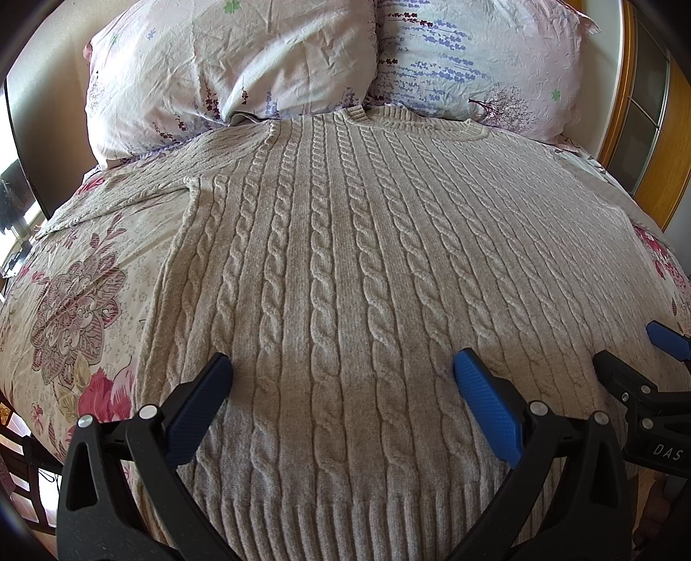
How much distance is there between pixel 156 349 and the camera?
0.107 m

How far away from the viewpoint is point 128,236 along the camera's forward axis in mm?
176

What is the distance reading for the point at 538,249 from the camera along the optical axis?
158mm

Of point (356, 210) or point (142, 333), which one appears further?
point (356, 210)

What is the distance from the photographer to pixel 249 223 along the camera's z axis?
0.551 ft

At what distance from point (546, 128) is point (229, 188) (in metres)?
0.518

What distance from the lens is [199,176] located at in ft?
0.663

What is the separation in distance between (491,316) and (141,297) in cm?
21.2

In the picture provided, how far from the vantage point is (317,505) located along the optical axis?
70mm

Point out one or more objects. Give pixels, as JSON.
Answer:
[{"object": "beige cable-knit sweater", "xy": [346, 259]}, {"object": "floral bedspread", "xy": [74, 302]}]

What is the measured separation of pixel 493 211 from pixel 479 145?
0.566 ft

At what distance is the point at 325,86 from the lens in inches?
11.23

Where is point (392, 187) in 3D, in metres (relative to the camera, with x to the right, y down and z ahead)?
(0.038, -0.075, 0.199)

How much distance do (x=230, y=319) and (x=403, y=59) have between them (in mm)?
412

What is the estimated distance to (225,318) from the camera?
0.402 ft

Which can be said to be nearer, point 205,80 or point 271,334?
point 271,334

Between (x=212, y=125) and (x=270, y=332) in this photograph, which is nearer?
(x=270, y=332)

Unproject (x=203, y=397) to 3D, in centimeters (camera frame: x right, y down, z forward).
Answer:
(-4.9, 4.0, 7.7)
